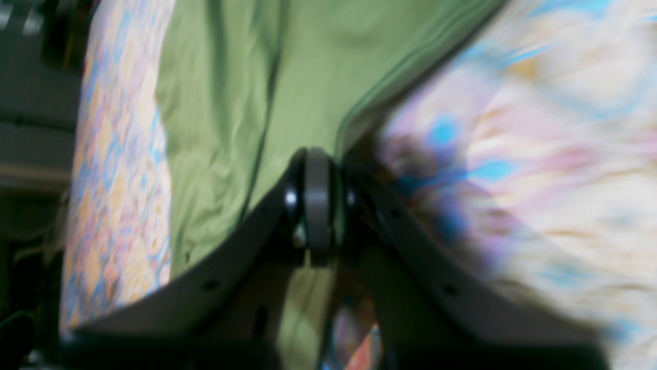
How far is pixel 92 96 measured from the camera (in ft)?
2.214

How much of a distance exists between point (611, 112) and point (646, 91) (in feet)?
0.037

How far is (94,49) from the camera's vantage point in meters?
0.707

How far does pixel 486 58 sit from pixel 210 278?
145 mm

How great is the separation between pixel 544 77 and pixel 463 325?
4.60 inches

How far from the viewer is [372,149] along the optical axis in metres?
0.152

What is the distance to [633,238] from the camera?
9.6 centimetres

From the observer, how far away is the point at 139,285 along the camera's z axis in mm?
382

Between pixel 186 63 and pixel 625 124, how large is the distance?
0.368 meters

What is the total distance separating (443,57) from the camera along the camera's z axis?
0.143m

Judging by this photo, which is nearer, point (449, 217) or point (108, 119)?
point (449, 217)

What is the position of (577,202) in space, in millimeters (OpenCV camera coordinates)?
(95, 6, 107)

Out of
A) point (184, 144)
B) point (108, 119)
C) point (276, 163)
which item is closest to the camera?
point (276, 163)

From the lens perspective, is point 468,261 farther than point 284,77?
No

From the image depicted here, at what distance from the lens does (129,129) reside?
46.8cm

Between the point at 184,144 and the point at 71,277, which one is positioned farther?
the point at 71,277

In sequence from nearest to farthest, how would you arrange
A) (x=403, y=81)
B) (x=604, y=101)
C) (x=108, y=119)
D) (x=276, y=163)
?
(x=604, y=101)
(x=403, y=81)
(x=276, y=163)
(x=108, y=119)

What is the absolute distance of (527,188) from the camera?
11.7 cm

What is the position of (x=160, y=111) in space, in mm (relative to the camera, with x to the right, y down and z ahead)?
(-223, -98, 372)

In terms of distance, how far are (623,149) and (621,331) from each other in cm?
6.4

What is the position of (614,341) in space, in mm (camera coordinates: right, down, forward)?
(101, 55, 97)

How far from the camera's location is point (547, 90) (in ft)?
0.377

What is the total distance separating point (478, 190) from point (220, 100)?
21.6cm
